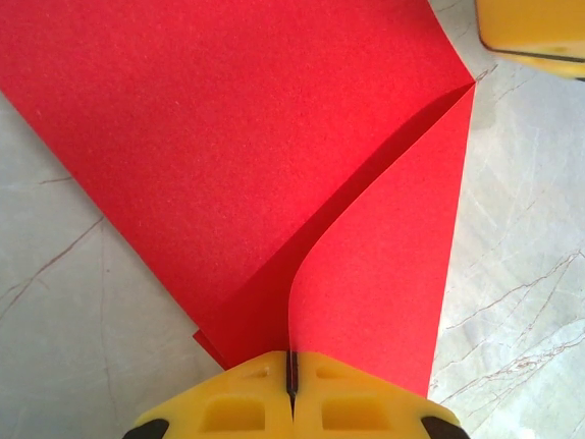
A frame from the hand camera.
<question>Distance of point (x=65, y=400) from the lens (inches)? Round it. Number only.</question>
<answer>3</answer>
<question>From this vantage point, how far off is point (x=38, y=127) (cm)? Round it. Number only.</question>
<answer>7</answer>
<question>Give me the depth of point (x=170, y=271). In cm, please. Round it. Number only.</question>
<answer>8</answer>
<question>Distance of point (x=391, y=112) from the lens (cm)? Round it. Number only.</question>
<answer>10</answer>
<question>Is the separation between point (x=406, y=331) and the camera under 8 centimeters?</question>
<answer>nope</answer>
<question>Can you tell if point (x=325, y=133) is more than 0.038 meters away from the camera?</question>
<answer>yep</answer>
